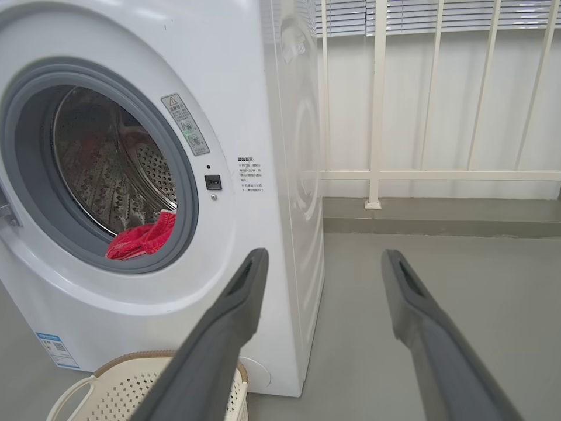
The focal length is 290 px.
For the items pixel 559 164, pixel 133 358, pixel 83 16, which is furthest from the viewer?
pixel 559 164

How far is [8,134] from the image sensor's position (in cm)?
46.2

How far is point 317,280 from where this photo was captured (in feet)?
2.38

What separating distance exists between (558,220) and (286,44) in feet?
4.08

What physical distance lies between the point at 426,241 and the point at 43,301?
1.12 meters

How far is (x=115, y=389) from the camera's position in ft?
1.79

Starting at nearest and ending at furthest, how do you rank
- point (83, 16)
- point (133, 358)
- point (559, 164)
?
1. point (83, 16)
2. point (133, 358)
3. point (559, 164)

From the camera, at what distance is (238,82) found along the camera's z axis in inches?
13.11

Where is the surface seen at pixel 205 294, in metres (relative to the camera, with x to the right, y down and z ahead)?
(-0.120, 0.136, 0.475)

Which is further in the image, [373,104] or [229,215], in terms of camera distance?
[373,104]

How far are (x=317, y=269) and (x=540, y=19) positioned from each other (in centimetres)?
114.1

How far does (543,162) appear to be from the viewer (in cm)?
101.8

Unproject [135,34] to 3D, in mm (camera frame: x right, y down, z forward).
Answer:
(-168, -205, 342)

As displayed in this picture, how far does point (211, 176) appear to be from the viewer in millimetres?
410

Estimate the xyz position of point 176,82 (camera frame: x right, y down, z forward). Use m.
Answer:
(-0.129, -0.158, 0.365)

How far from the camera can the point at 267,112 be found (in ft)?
1.12

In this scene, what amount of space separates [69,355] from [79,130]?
1.588 feet

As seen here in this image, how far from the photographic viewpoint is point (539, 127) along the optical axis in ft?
3.20

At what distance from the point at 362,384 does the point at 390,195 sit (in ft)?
2.97

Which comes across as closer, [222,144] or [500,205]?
[222,144]

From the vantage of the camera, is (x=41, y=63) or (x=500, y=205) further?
(x=500, y=205)

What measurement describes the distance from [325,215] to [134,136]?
72.4cm

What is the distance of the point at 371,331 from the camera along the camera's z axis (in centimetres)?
68.9
